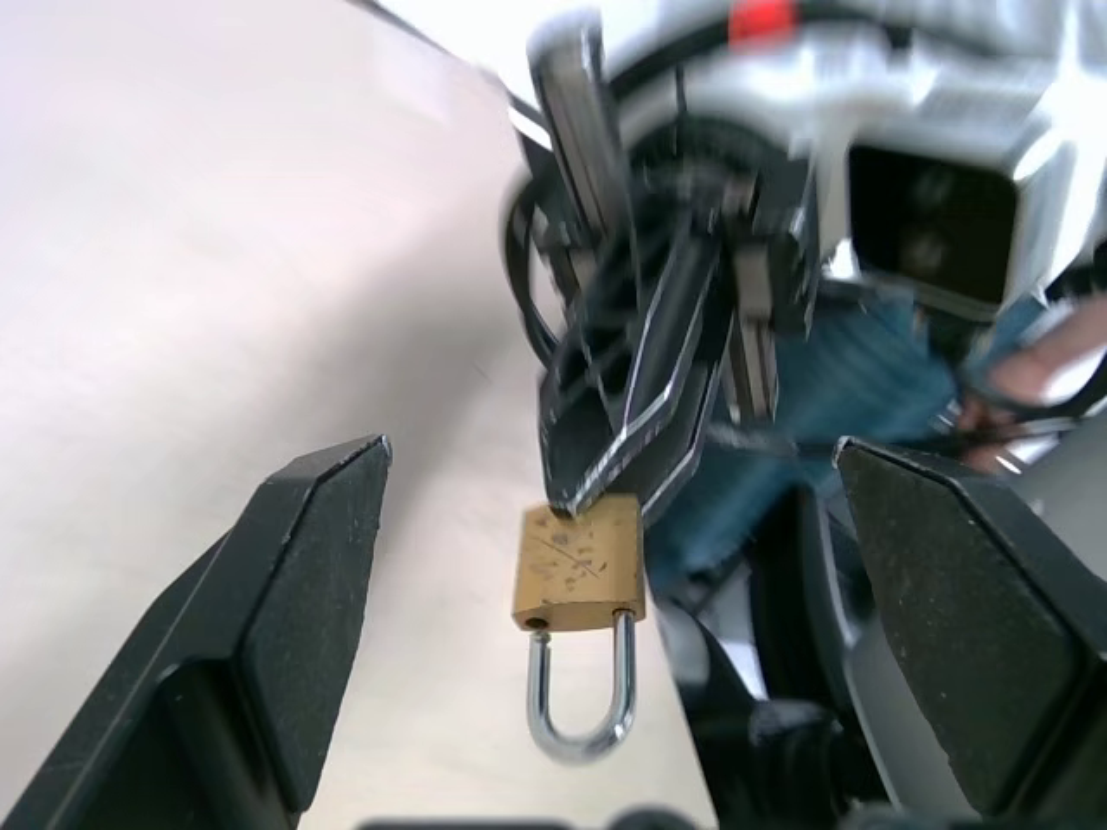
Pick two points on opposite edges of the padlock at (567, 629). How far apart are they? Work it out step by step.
Actual span ≈ 1.9 cm
Endpoints: (524, 629), (633, 629)
Apparent span = 633 - 524 = 109 px
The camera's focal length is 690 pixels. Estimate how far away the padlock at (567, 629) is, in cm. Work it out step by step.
Distance from the camera = focal length * actual span / apparent span = 690 * 1.9 / 109 = 12.0 cm
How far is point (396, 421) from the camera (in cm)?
28.8
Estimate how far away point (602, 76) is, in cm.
13.4
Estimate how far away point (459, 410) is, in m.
0.310
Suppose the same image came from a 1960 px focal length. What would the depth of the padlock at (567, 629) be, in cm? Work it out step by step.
Distance from the camera = focal length * actual span / apparent span = 1960 * 1.9 / 109 = 34.2 cm
